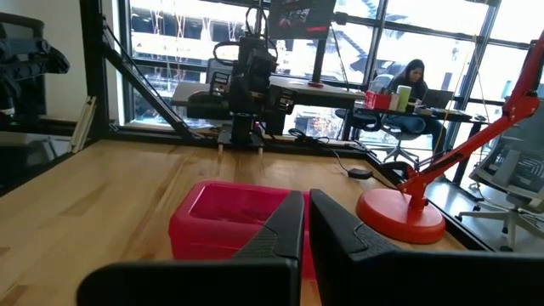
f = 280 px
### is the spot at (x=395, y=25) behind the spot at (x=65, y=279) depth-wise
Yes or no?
yes

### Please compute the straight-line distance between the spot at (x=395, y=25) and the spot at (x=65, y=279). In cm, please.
360.4 centimetres

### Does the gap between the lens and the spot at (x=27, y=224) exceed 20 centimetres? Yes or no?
yes

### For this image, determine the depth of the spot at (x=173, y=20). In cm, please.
276.0 centimetres

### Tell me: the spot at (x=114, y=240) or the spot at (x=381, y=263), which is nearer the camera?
the spot at (x=381, y=263)

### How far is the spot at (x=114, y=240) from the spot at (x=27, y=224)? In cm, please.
11.9 centimetres

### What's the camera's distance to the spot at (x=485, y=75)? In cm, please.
330.5 centimetres

